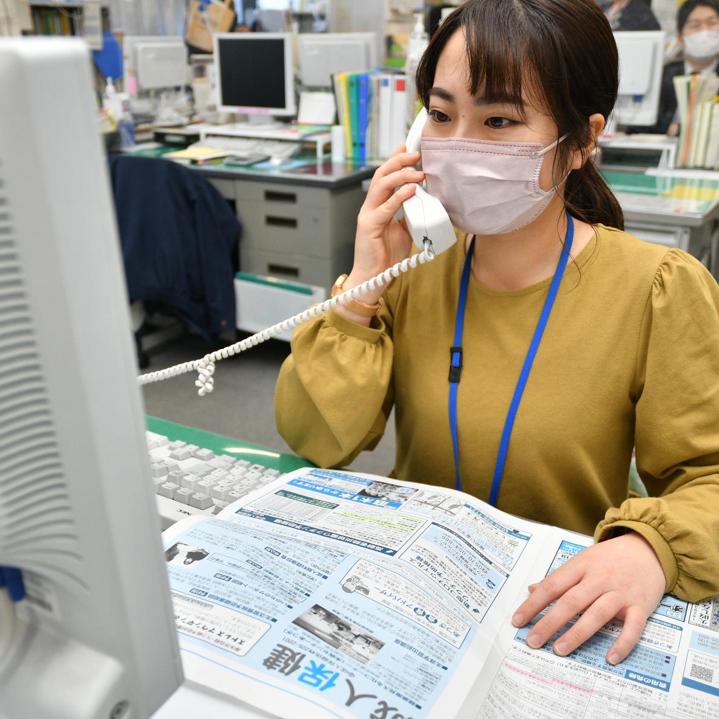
how far away is the blue lanyard at (x=522, y=372) from the camera in this shot
Tell me briefly.
That's 40.1 inches.
